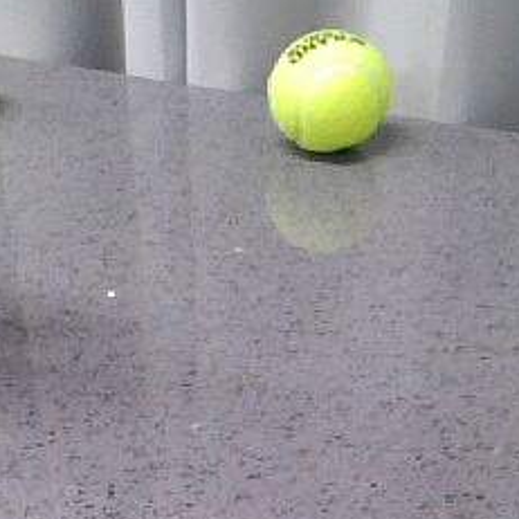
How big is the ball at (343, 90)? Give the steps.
Actual size ≈ 6.8 cm
Opposite edges: (268, 90), (392, 90)
Size in the image = 392 - 268 = 124 px
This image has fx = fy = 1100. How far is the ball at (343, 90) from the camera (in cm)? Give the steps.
Depth = focal length * actual size / size in the image = 1100 * 6.8 / 124 = 60.3 cm
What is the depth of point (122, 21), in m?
0.759
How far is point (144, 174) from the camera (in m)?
0.630
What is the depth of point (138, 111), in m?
0.707
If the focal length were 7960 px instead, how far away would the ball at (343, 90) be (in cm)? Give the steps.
Depth = focal length * actual size / size in the image = 7960 * 6.8 / 124 = 436.5 cm
